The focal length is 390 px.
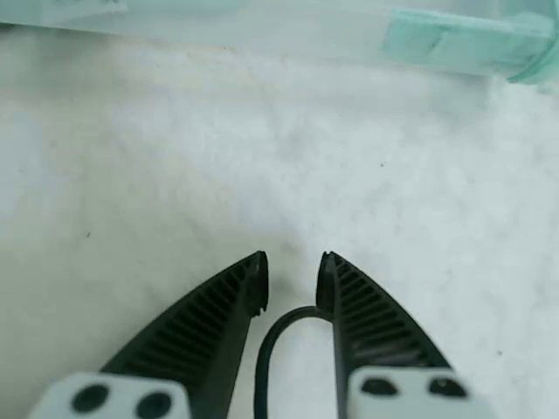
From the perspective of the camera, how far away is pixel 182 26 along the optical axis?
172mm

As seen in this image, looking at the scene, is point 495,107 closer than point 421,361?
No

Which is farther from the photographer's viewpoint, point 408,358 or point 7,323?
point 7,323

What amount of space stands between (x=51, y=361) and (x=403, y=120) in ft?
0.59

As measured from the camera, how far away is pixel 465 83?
19.3 centimetres

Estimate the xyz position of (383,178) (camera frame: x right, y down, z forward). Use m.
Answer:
(0.043, -0.014, 0.179)

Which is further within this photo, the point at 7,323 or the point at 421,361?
the point at 7,323

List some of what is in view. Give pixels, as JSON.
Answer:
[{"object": "black cable", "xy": [263, 367]}]

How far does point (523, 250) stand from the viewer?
18.0cm

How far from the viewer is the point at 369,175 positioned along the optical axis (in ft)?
0.59

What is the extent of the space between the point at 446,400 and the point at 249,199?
11.4 centimetres

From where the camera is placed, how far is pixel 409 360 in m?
0.09

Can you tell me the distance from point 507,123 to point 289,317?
0.459 feet

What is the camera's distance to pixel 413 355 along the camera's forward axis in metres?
0.09

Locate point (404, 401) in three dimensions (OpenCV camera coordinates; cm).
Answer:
(2.2, 3.6, 7.3)

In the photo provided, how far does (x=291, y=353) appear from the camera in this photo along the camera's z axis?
15.9cm

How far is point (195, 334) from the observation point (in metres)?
0.10

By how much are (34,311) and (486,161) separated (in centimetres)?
20.4
